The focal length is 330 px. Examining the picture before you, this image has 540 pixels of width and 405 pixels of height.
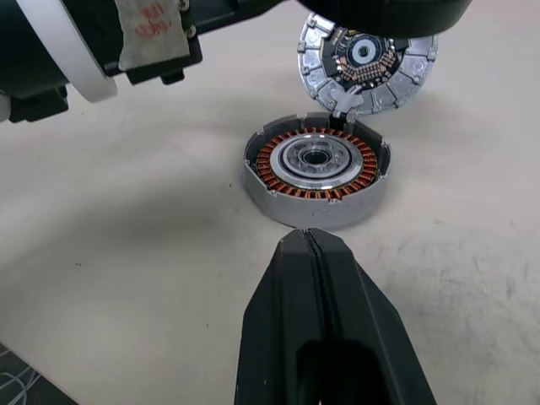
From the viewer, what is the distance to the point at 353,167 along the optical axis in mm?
207

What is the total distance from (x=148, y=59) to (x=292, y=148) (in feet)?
0.421

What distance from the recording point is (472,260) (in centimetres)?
17.8

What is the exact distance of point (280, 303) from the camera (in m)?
0.065

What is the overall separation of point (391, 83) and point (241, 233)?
0.144 meters

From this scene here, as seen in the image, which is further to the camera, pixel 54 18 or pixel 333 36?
pixel 333 36

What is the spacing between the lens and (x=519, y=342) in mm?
147

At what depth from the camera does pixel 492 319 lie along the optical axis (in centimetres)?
15.5

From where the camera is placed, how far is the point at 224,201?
0.745ft

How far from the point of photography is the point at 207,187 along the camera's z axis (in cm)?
23.8

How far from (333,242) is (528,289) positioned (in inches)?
5.62

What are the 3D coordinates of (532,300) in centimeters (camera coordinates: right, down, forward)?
(13.0, 4.8, 16.0)

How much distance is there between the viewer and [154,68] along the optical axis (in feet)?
0.372

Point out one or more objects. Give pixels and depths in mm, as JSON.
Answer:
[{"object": "lid", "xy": [366, 62], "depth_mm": 232}, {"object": "motor housing", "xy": [316, 173], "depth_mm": 205}]

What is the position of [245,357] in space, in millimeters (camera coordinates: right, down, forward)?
(-4, 28, 61)

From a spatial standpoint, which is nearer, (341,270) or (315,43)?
(341,270)

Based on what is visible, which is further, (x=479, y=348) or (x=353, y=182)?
(x=353, y=182)

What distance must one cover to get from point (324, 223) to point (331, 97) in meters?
0.101
